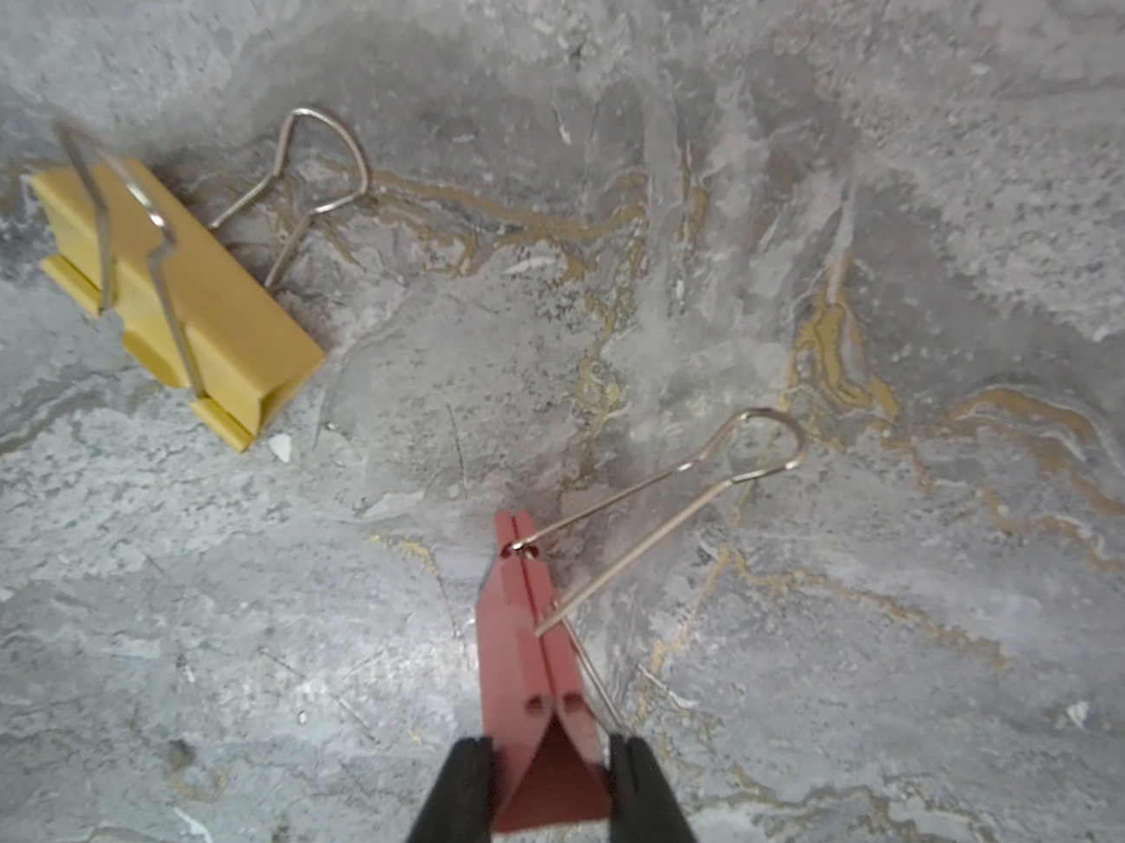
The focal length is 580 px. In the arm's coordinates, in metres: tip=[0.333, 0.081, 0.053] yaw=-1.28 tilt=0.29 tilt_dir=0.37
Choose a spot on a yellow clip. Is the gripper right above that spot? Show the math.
Yellow clip: pixel (211, 334)
Going straight down, the gripper lands at: (558, 768)
Offset right in the image ≈ -0.064 m
Offset up in the image ≈ 0.064 m
Image right, in the arm's axes = (cos(yaw), sin(yaw)) = (cos(-1.28), sin(-1.28)) = (0.287, -0.958)
Image up, in the arm's axes = (-sin(yaw), cos(yaw)) = (0.958, 0.287)
Move = offset right * image right + offset up * image up = -0.064 * (0.287, -0.958) + 0.064 * (0.958, 0.287) = (0.043, 0.080) m
New position = tip + move = (0.333, 0.081) + (0.043, 0.080) = (0.376, 0.161) m
Distance to move = sqrt(0.043^2 + 0.080^2) = 0.091 m
Lined up (within 0.02 m)? 0.091 >= 0.02, so no
